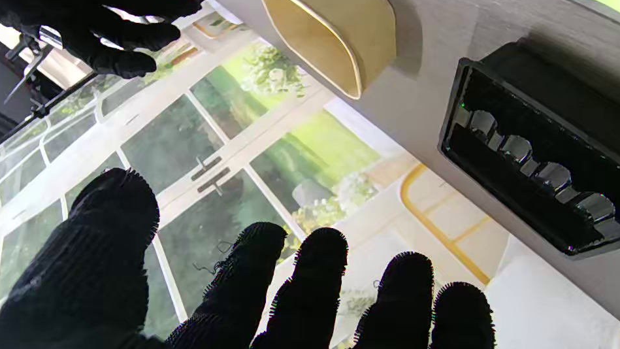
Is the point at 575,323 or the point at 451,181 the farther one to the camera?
the point at 451,181

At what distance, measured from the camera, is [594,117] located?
22.2 cm

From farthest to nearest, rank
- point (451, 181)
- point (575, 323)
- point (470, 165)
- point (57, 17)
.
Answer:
point (451, 181)
point (575, 323)
point (470, 165)
point (57, 17)

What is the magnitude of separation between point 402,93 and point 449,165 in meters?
0.115

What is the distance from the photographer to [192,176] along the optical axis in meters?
0.655

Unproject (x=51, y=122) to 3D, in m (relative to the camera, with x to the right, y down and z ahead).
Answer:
(-0.735, -0.148, 0.924)

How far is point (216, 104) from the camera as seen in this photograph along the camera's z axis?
0.740 m

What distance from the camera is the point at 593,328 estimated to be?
420 millimetres

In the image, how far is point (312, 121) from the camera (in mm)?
643

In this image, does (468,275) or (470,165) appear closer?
(470,165)

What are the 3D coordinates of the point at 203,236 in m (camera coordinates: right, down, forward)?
(-0.177, 0.104, 0.576)

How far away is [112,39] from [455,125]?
297 mm

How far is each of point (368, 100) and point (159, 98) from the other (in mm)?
519

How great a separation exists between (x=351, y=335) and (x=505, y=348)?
0.546 feet

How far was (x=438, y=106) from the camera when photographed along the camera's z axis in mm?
409

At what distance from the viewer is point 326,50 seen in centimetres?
46.9

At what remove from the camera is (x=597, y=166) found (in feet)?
0.783

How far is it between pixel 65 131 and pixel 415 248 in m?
0.901

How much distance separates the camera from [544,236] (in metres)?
0.340

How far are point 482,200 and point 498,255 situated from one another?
0.230ft

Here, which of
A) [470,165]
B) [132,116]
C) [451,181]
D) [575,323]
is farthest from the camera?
[132,116]

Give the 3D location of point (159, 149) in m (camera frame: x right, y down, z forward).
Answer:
(-0.318, -0.053, 0.720)
